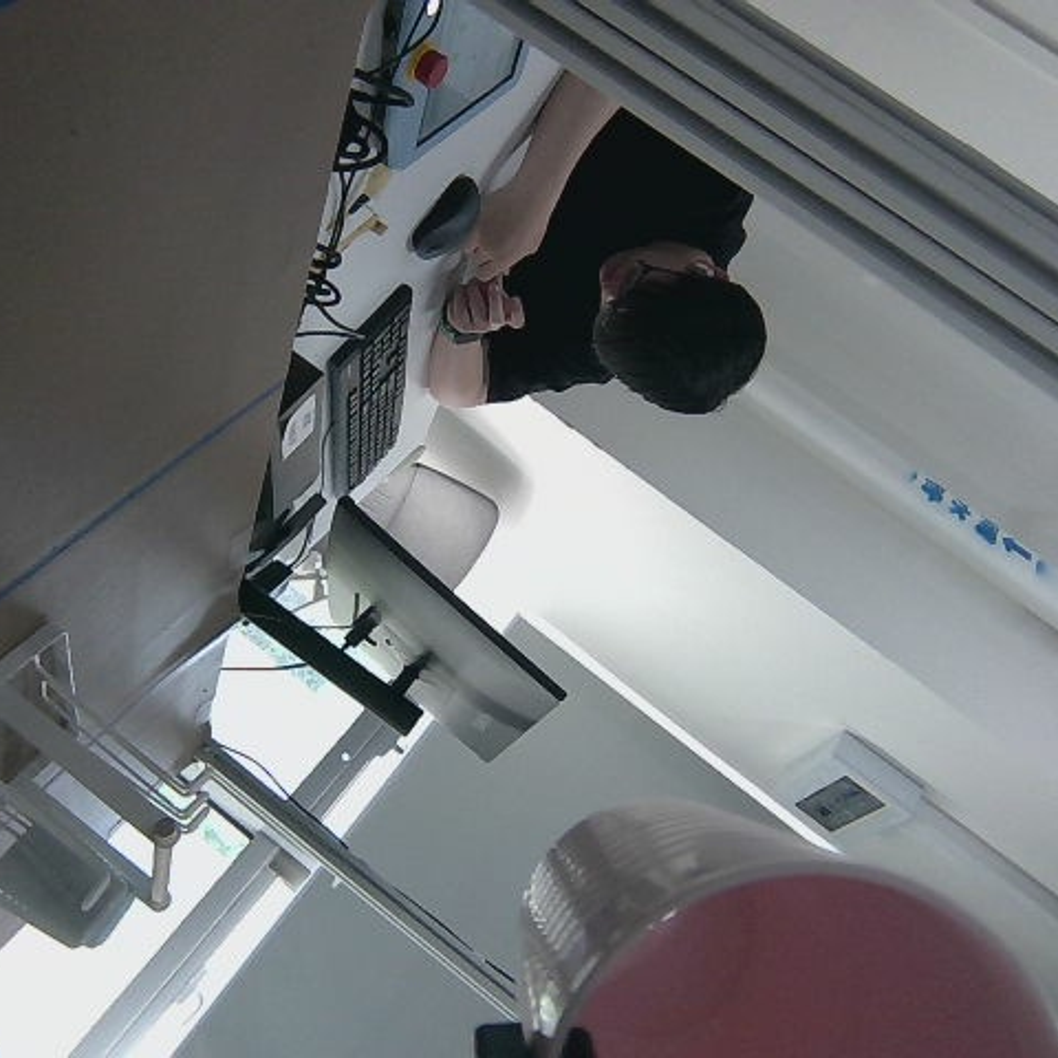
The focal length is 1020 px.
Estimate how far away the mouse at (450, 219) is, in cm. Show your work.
True size ≈ 10.2 cm
Endpoints: (421, 257), (477, 187)
Apparent size = √((477 - 421)² + (257 - 187)²) = 90 px
Depth = focal length × true size / apparent size = 1020 × 10.2 / 90 = 115.6 cm
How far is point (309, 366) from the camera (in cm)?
100.8
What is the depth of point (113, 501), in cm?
70.7
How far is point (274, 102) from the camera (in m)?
0.56
